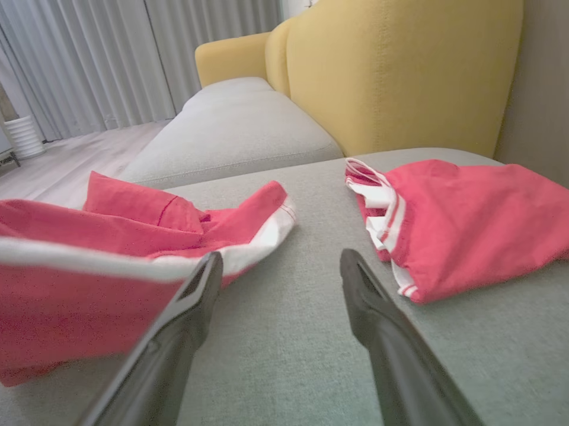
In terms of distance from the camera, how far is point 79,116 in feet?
11.361

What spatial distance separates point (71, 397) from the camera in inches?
6.74

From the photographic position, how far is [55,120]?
343.2 cm

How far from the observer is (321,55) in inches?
35.07

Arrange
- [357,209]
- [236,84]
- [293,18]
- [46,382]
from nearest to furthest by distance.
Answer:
[46,382], [357,209], [293,18], [236,84]

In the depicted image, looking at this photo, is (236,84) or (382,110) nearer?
(382,110)

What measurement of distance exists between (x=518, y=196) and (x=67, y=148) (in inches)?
148.37

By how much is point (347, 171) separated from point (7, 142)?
341.4 centimetres

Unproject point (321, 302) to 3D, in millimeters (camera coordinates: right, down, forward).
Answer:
(28, 67, 216)

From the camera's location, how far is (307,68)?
1.100m

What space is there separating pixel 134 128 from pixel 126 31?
999 millimetres

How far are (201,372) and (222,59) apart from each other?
299.6 cm

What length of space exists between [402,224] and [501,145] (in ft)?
1.970

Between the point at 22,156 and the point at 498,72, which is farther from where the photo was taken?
the point at 22,156

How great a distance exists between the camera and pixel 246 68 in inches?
107.73

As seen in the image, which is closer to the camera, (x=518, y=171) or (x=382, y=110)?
(x=518, y=171)

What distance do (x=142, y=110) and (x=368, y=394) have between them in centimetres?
406.4

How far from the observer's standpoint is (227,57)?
2715 millimetres

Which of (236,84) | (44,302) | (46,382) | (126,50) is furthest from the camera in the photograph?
(126,50)

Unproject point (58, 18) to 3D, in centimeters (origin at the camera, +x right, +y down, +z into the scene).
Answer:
(-233.1, -202.5, 301.1)

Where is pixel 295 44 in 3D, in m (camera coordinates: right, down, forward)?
(0.046, -0.719, 1.303)

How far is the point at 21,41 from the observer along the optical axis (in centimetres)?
303.4

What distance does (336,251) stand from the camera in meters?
0.261
